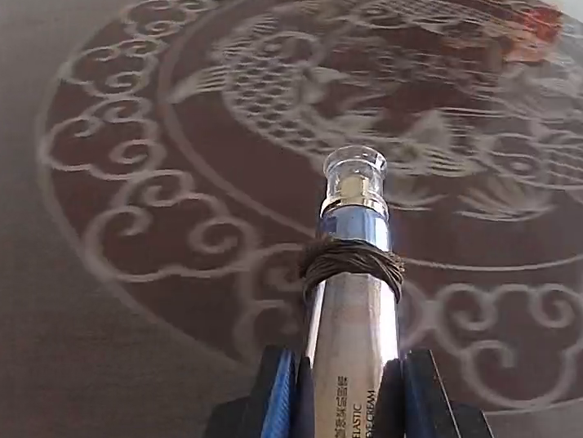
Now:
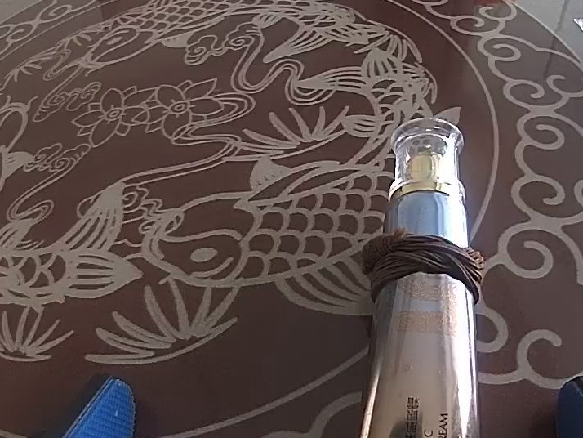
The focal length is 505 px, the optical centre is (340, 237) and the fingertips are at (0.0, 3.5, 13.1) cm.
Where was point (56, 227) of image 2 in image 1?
[396, 127]
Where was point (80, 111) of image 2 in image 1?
[375, 54]
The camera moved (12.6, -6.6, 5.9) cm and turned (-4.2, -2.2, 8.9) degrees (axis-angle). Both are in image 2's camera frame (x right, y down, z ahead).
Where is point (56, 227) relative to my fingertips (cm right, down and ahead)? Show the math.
Same point in image 1: (396, 127)
Lens distortion: too large to triangulate
Depth by eye ≈ 15.9 cm
Right of the camera ≈ -10.1 cm
Down from the camera ≈ -0.4 cm
Offset = (right, down, depth) - fingertips = (-10.1, -0.4, 15.9) - (0.0, 3.5, 13.1) = (-10.1, -3.9, 2.8) cm
Between the fingers? no
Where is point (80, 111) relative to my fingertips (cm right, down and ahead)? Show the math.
Same point in image 1: (375, 54)
Lens distortion: too large to triangulate
Depth by eye ≈ 19.6 cm
Right of the camera ≈ -11.5 cm
Down from the camera ≈ -5.6 cm
Offset = (right, down, depth) - fingertips = (-11.5, -5.6, 19.6) - (0.0, 3.5, 13.1) = (-11.5, -9.1, 6.5) cm
Between the fingers? no
